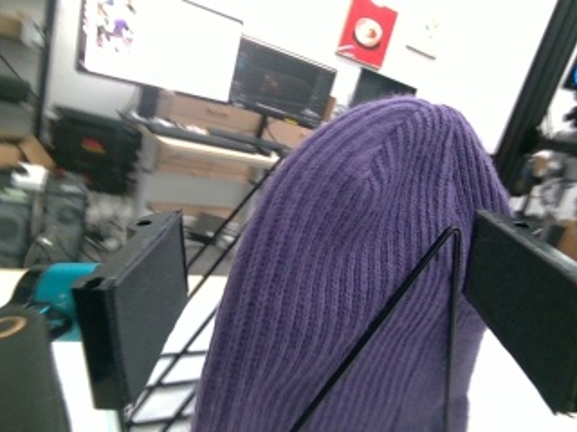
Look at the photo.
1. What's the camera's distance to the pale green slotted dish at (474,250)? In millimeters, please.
No pale green slotted dish in view, so I can't say.
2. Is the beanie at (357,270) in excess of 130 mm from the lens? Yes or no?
yes
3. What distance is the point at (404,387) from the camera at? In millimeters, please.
The depth is 205 mm.
